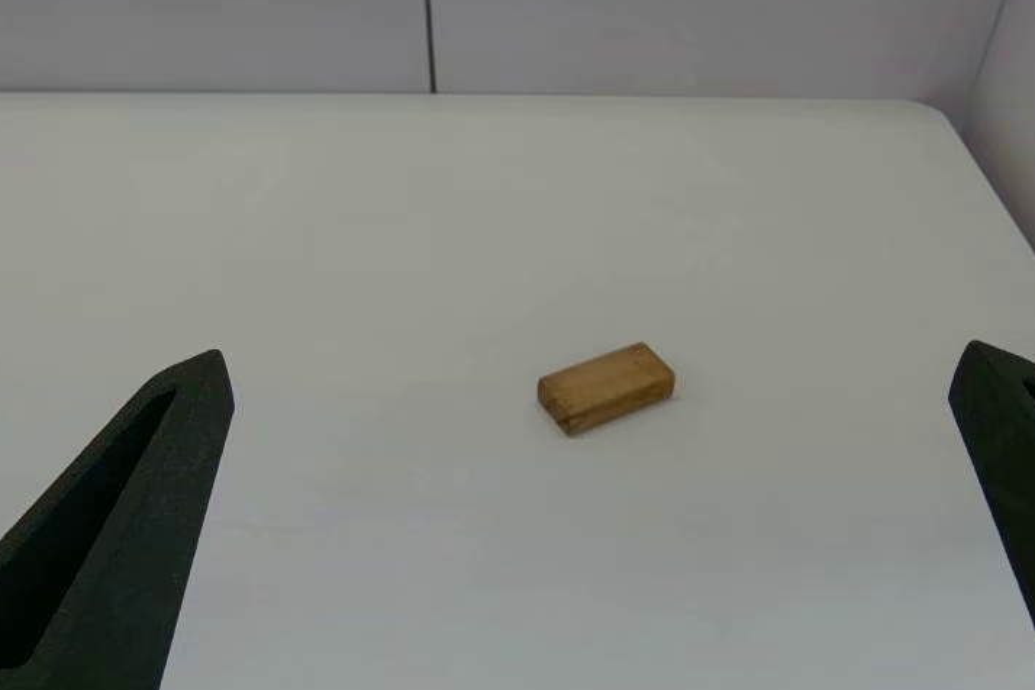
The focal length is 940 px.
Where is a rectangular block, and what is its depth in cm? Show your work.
Position in the image: (612, 383)
Opposite edges: (547, 410), (664, 363)
Size in pixels = √((664 − 547)² + (410 − 363)²) = 126 px
Physical size ≈ 6.3 cm
Depth = focal length × physical size ÷ size in pixels = 940 × 6.3 ÷ 126 = 47.0 cm
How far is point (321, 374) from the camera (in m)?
0.47
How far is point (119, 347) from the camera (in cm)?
49.3
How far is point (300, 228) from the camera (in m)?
0.58
